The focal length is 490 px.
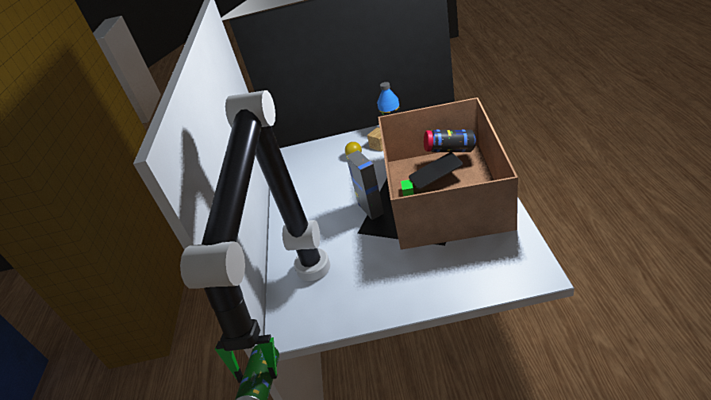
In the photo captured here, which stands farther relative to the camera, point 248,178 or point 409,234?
point 409,234

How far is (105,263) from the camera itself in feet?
5.552

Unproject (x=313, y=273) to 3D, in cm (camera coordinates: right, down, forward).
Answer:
(-10.6, 18.4, 122.5)

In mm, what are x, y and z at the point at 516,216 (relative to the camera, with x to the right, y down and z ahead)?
(398, 40, 1211)

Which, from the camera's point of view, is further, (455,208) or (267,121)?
(455,208)

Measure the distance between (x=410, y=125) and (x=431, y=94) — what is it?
1.429ft

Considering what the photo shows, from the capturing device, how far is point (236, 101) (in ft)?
3.067

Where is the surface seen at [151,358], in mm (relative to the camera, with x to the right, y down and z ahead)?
(-834, 646, 1993)

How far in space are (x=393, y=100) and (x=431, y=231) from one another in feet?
1.750

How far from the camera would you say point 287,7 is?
1614 millimetres

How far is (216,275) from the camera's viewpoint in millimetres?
738

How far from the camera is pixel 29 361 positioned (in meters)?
1.998

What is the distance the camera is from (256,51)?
169.1 cm

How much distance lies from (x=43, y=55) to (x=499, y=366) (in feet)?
6.087

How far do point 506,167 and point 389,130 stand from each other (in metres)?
0.417

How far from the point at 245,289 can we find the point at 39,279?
1004 mm

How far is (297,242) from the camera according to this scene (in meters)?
1.173

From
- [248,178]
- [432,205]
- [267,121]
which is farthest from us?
[432,205]

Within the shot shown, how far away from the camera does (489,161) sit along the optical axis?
1.425 metres

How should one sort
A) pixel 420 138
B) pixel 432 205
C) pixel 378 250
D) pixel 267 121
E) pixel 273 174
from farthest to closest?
pixel 420 138 → pixel 378 250 → pixel 432 205 → pixel 273 174 → pixel 267 121

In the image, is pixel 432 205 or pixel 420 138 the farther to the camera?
pixel 420 138

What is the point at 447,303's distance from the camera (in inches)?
43.72

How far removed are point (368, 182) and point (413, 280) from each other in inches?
11.45
